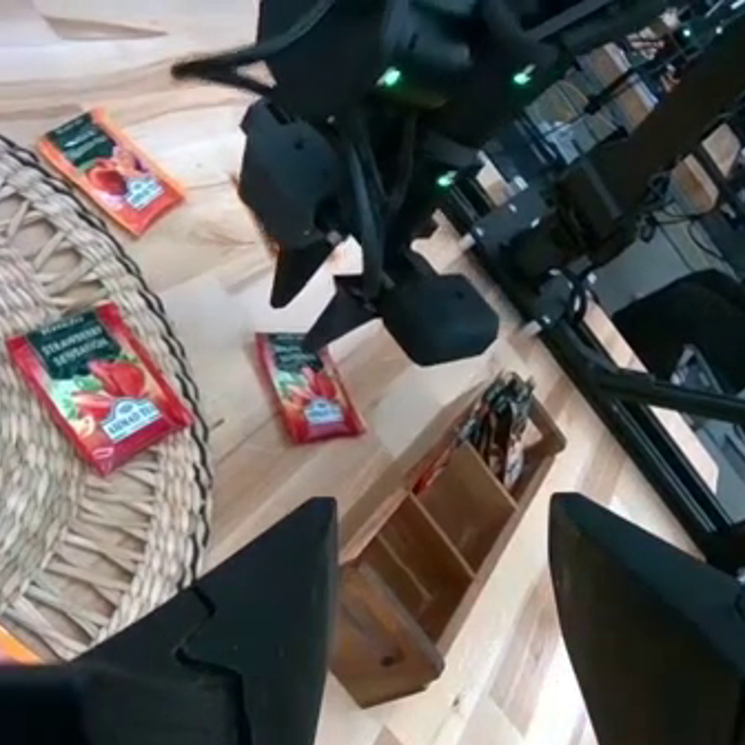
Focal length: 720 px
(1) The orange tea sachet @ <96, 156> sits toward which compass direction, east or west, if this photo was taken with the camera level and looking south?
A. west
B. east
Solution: B.
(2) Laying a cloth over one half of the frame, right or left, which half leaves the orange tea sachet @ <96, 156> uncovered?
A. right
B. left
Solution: A.
